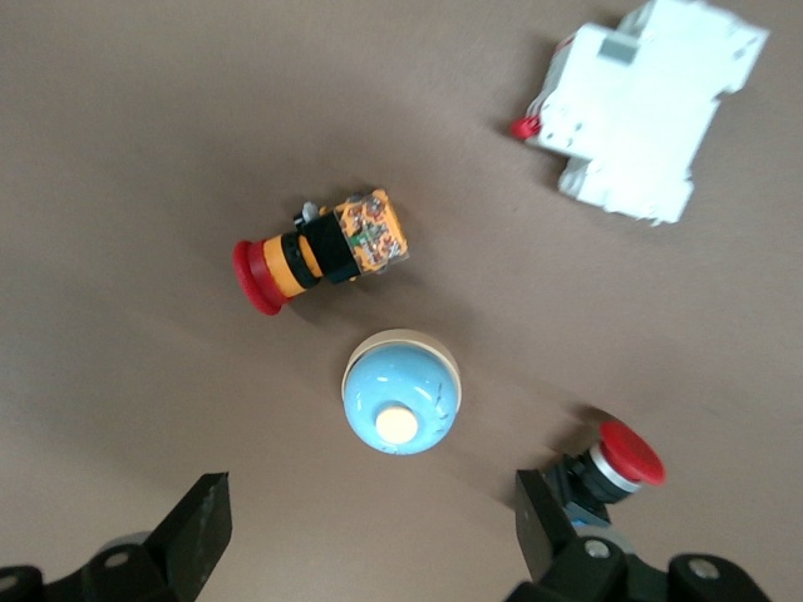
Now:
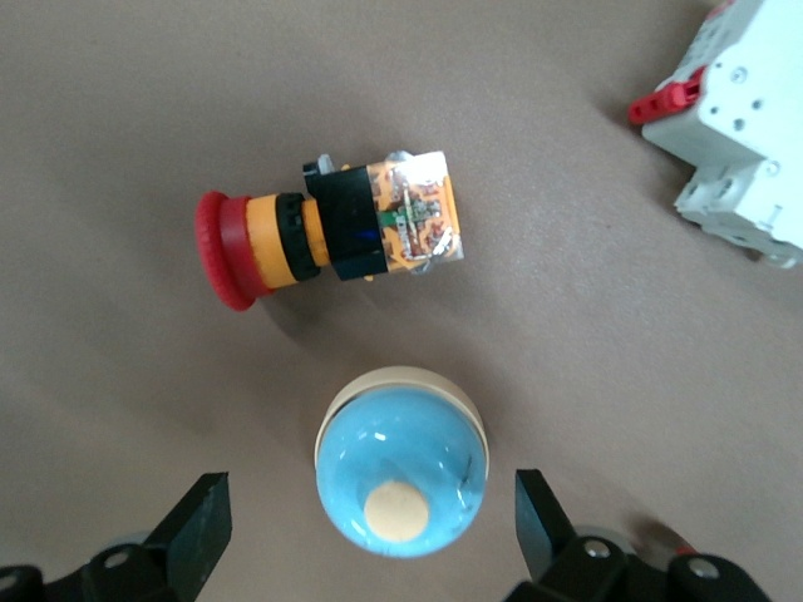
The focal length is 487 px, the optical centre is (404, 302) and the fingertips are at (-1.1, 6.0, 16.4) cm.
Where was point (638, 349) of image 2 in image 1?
[553, 288]
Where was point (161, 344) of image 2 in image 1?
[225, 342]
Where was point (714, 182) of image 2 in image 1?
[572, 173]
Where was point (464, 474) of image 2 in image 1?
[438, 395]
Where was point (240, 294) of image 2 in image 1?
[270, 305]
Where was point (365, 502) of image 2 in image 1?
[376, 421]
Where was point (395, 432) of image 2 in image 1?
[390, 375]
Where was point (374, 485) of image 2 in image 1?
[380, 410]
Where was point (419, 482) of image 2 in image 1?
[409, 404]
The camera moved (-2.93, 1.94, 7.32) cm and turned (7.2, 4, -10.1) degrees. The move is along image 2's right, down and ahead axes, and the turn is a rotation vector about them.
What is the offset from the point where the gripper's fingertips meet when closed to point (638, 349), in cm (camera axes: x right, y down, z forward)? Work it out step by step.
Same point in image 1: (553, 288)
Lens distortion: small
Without the rotation = (553, 288) rotated by (-7.2, -4, 10.1) degrees = (512, 372)
Shift in x = 512 - 638 = -126 px
Pixels from centre = 512 - 404 = 108 px
Depth = (focal length * move right - pixels from centre * move ahead) / shift = (487 * (-2.93) - 108 * 7.32) / (-126) = (-1426.91 - 790.56) / (-126) = -2217.47 / (-126) = 17.6 cm
Right of the camera = (x - centre x) * depth / focal length = (638 - 404) * 17.6 / 487 = 8.5 cm
Down from the camera = (y - centre y) * depth / focal length = (349 - 302) * 17.6 / 487 = 1.7 cm
From the fingertips = (right, down, depth) - fingertips = (8.5, 1.7, 17.6) - (-1.1, 6.0, 16.4) = (9.6, -4.3, 1.2) cm
If I closed now, would that point be between the fingertips? no
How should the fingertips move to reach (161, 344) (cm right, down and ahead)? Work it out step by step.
Same point in image 1: (225, 342)
Lens distortion: small
Without the rotation = (225, 342) rotated by (-7.2, -4, 10.1) degrees = (172, 370)
Shift in y = 370 - 344 = 26 px
Pixels from centre = 370 - 302 = 68 px
Depth = (focal length * move down - pixels from centre * move ahead) / shift = (487 * 1.94 - 68 * 7.32) / 26 = (944.78 - 497.76) / 26 = 447.02 / 26 = 17.2 cm
Right of the camera = (x - centre x) * depth / focal length = (161 - 404) * 17.2 / 487 = -8.6 cm
Down from the camera = (y - centre y) * depth / focal length = (344 - 302) * 17.2 / 487 = 1.5 cm
From the fingertips = (right, down, depth) - fingertips = (-8.6, 1.5, 17.2) - (-1.1, 6.0, 16.4) = (-7.5, -4.5, 0.8) cm
If I closed now, would that point be between the fingertips? no
